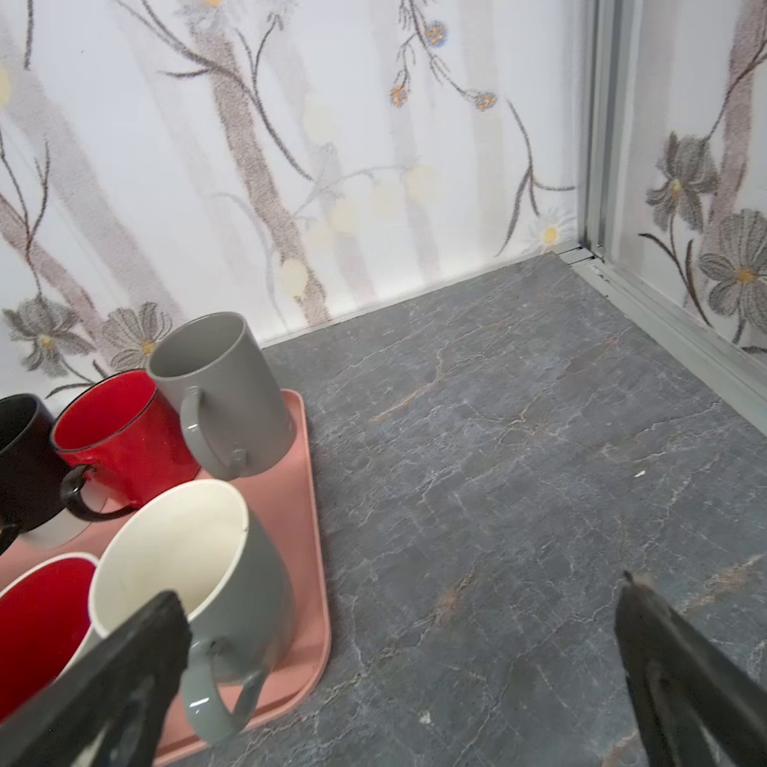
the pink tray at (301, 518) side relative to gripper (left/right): left
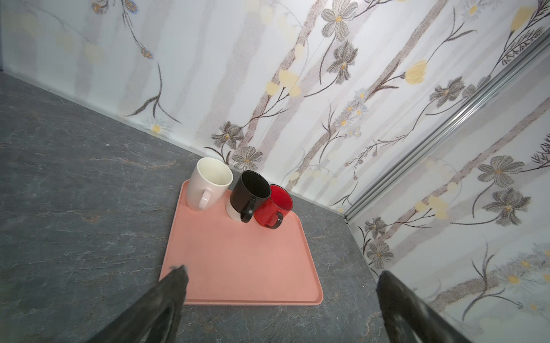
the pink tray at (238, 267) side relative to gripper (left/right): left
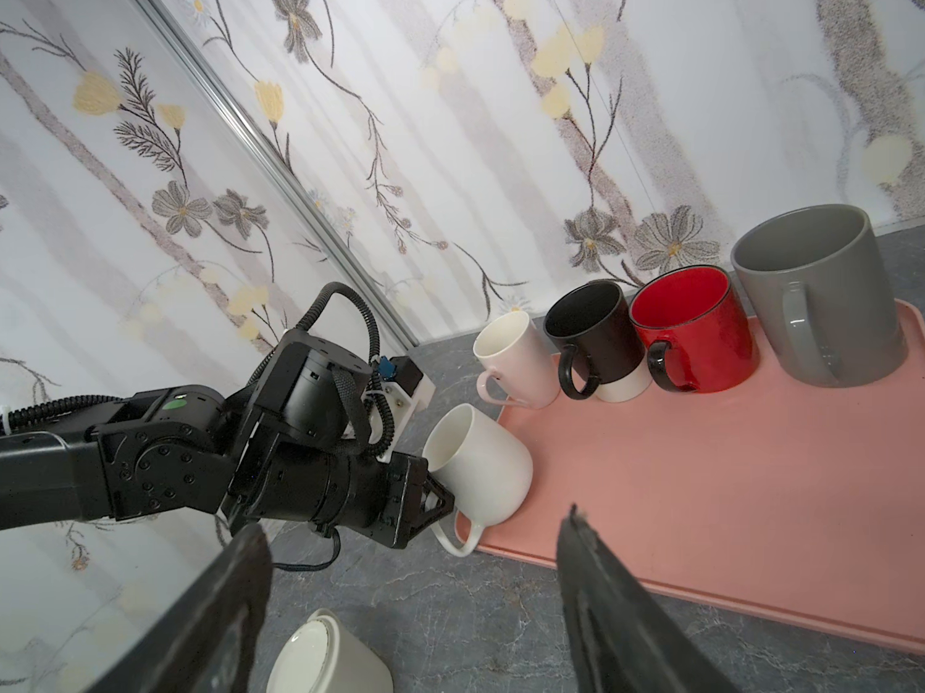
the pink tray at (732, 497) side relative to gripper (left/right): right
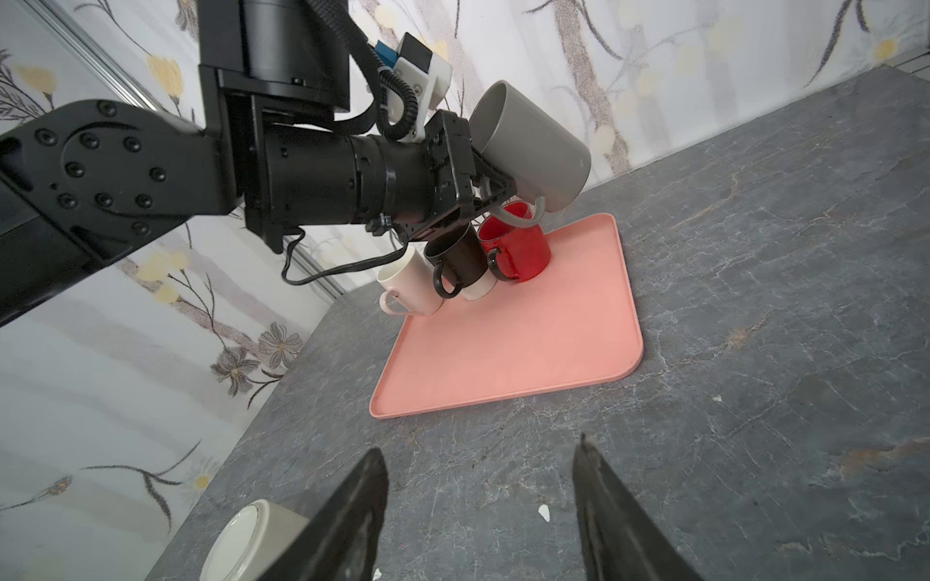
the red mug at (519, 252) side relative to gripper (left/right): right
